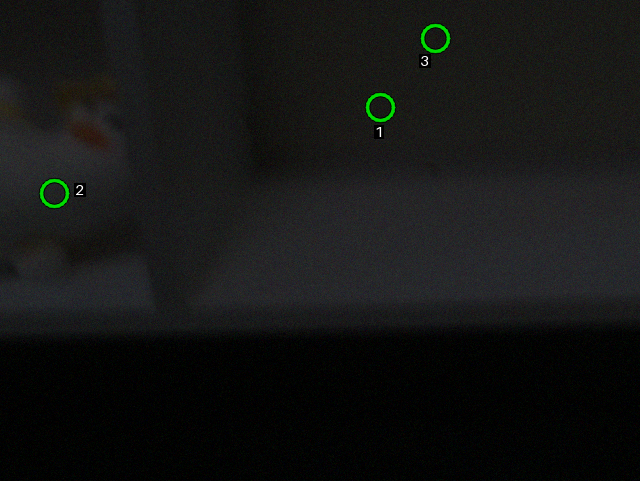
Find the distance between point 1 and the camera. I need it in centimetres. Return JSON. {"estimate_cm": 47.1}
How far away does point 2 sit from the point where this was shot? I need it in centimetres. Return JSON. {"estimate_cm": 34.0}
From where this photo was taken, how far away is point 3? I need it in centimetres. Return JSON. {"estimate_cm": 45.0}
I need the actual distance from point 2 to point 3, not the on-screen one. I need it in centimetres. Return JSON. {"estimate_cm": 23.5}
